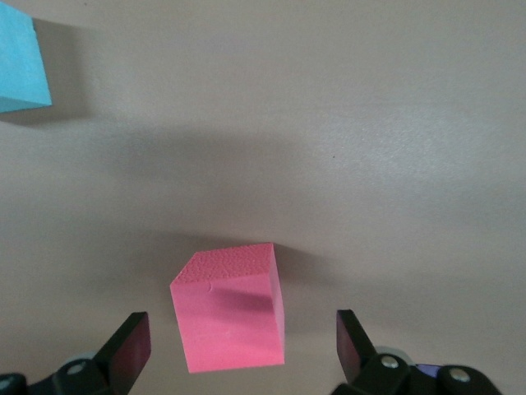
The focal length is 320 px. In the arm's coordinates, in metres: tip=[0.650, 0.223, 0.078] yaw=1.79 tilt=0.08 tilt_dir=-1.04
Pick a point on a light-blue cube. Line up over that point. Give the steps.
Light-blue cube: pixel (22, 60)
Spot straight below the gripper: (247, 301)
Gap right in the picture ≈ -0.152 m
Gap up in the picture ≈ 0.146 m
Picture right, in the arm's axes = (cos(yaw), sin(yaw)) = (cos(1.79), sin(1.79)) = (-0.217, 0.976)
Picture up, in the arm's axes = (-sin(yaw), cos(yaw)) = (-0.976, -0.217)
Move = gap right × picture right + gap up × picture up = -0.152 × (-0.217, 0.976) + 0.146 × (-0.976, -0.217) = (-0.110, -0.180) m
Goal = tip + move = (0.650, 0.223) + (-0.110, -0.180) = (0.540, 0.043) m
Length of the move = √((-0.110)² + (-0.180)²) = 0.211 m
Lined up before moving (within 0.02 m)? 0.211 ≥ 0.02, so no
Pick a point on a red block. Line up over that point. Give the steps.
Red block: pixel (231, 319)
Spot straight below the gripper: (247, 301)
Gap right in the picture ≈ -0.009 m
Gap up in the picture ≈ -0.010 m
Picture right, in the arm's axes = (cos(yaw), sin(yaw)) = (cos(1.79), sin(1.79)) = (-0.217, 0.976)
Picture up, in the arm's axes = (-sin(yaw), cos(yaw)) = (-0.976, -0.217)
Move = gap right × picture right + gap up × picture up = -0.009 × (-0.217, 0.976) + (-0.010) × (-0.976, -0.217) = (0.012, -0.007) m
Goal = tip + move = (0.650, 0.223) + (0.012, -0.007) = (0.662, 0.216) m
Length of the move = √(0.012² + (-0.007)²) = 0.014 m
Lined up before moving (within 0.02 m)? 0.014 < 0.02, so yes
